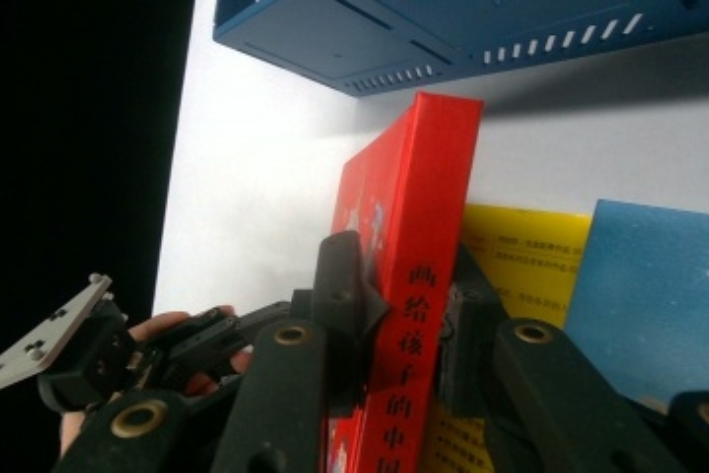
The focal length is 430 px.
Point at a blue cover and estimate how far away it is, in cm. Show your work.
Location: (668, 322)
Edges: (665, 405), (669, 210)
Size in the image = sqrt((669 - 665)^2 + (405 - 210)^2) = 195 px
True size ≈ 4.4 cm
Distance from the camera = focal length * true size / size in the image = 430 * 4.4 / 195 = 9.7 cm
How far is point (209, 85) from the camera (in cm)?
46.3
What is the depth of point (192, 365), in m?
0.26
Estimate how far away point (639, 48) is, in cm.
14.0
